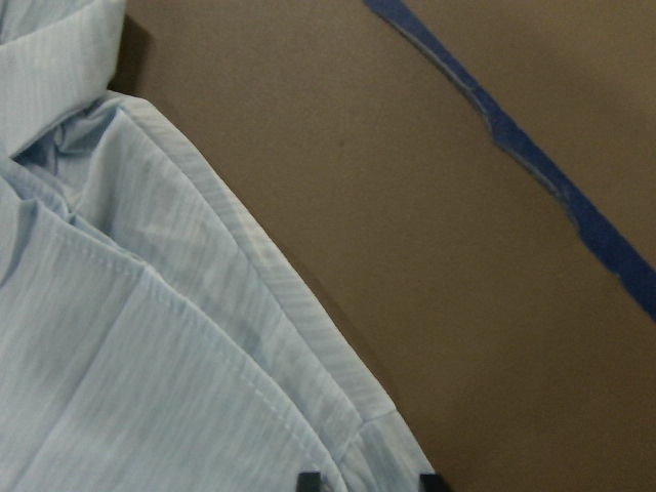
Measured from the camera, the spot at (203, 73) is 0.183 metres away.
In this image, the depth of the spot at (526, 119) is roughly 0.155 metres.
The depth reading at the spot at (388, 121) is 0.165 metres.
